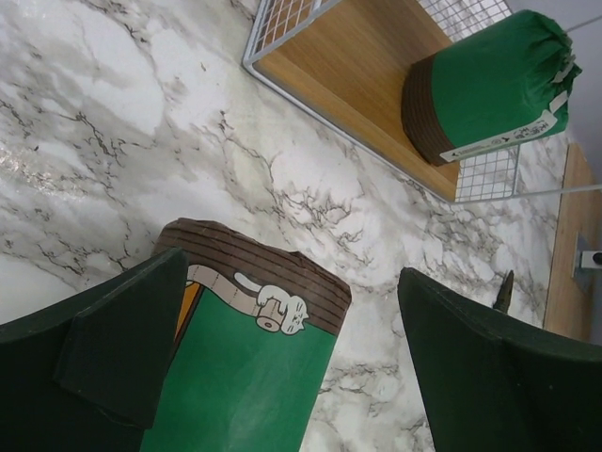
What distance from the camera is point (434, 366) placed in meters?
0.107

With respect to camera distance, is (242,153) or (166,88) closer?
(166,88)

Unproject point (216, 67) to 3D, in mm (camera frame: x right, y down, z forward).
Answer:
(-63, -119, 267)

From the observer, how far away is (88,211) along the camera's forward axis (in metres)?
0.214

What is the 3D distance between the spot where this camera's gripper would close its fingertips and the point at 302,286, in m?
0.031

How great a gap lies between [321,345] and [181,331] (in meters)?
0.071

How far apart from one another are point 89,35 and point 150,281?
0.181 metres

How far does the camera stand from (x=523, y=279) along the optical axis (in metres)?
0.596

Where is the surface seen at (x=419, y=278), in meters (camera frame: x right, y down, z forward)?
(0.039, 0.016, 0.125)

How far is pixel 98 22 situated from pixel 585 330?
0.951 m

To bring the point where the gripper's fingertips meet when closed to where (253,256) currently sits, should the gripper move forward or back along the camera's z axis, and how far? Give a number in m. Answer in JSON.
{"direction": "forward", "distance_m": 0.025}

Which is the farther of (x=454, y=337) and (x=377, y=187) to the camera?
(x=377, y=187)

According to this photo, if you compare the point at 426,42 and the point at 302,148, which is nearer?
the point at 302,148

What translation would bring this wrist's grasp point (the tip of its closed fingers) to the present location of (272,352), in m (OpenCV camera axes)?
(-0.008, 0.037, 0.020)

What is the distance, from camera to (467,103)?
0.333 m

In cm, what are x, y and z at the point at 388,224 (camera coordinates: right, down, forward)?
(8.8, -0.6, 38.4)

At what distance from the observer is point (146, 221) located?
0.766ft

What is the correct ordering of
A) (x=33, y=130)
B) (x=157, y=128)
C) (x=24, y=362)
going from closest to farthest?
(x=24, y=362) → (x=33, y=130) → (x=157, y=128)

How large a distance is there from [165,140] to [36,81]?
7.3 centimetres

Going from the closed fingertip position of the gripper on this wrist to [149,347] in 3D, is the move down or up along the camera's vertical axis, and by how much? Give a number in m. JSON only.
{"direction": "down", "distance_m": 0.018}

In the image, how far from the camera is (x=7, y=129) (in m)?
0.191

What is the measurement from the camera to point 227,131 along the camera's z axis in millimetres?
271

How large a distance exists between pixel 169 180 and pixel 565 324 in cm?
77.2

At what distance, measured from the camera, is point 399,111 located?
0.378 meters

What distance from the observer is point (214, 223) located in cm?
18.2

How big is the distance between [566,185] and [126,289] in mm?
856

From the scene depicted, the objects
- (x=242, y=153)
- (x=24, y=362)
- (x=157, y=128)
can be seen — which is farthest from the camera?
(x=242, y=153)
